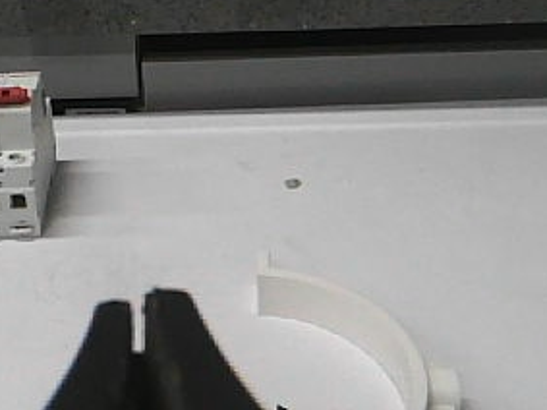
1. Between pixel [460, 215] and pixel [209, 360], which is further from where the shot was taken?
pixel [460, 215]
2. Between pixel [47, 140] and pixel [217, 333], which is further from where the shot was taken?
pixel [47, 140]
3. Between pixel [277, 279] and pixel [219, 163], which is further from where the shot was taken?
pixel [219, 163]
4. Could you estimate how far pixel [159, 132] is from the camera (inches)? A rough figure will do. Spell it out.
twenty-two inches
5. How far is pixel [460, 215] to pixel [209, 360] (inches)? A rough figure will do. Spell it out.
sixteen inches
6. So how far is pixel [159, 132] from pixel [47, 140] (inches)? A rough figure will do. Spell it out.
four inches
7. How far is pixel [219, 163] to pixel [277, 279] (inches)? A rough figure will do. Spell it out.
five inches
